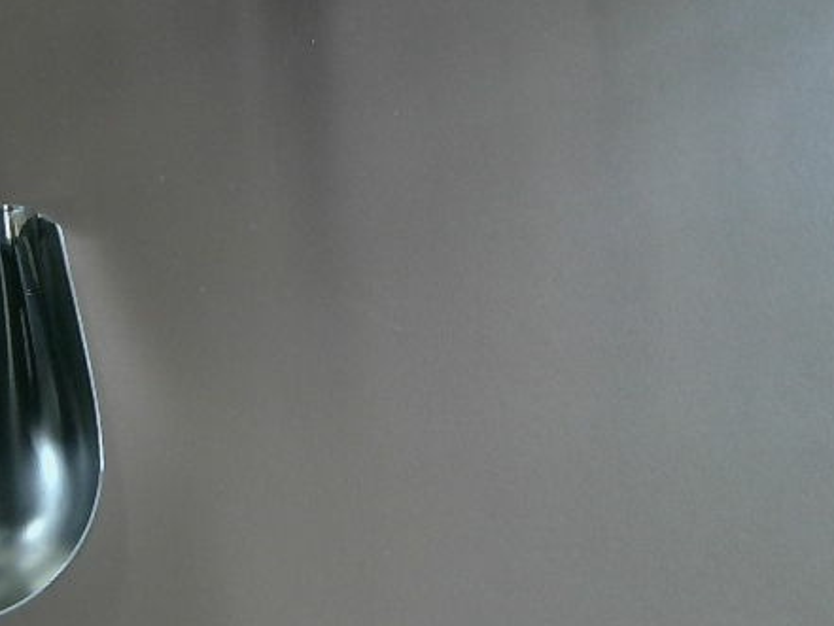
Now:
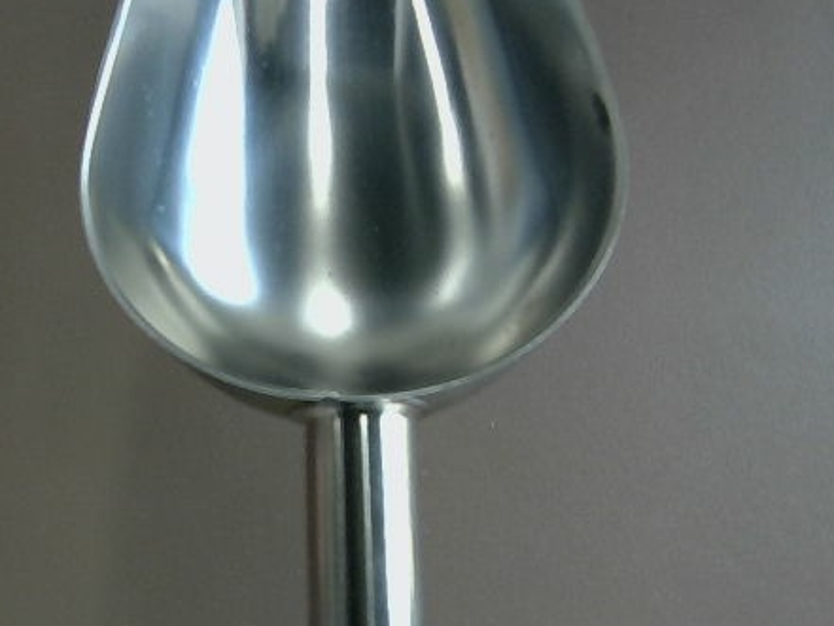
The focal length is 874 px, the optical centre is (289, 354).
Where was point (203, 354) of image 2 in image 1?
moved
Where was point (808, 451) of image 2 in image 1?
[277, 596]
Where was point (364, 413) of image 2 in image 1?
moved
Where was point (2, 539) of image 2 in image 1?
out of view
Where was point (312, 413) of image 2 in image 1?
on the gripper
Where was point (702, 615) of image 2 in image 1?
out of view
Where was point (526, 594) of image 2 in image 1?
out of view
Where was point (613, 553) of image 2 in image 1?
out of view
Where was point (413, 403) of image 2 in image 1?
on the gripper
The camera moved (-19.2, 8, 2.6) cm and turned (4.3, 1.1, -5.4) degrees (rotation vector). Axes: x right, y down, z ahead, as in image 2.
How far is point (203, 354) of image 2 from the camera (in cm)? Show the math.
Match in image 1: it moved, so can't triangulate
Depth by eye ≈ 14.0 cm
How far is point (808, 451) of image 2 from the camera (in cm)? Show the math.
Match in image 1: (277, 596)
Lens distortion: small
Corrected for the turn = (277, 596) rotated by (-4.3, -1.1, 5.4) degrees = (233, 665)
Disparity in x = 233 − 808 = -575 px
Pixels from centre = 233 − 289 = -56 px
Depth = (focal length × move right − pixels from centre × move ahead) ÷ disparity = (874 × (-19.2) − (-56) × 2.6) ÷ (-575) = (-16780.8 − (-145.6)) ÷ (-575) = -16635.2 ÷ (-575) = 28.9 cm
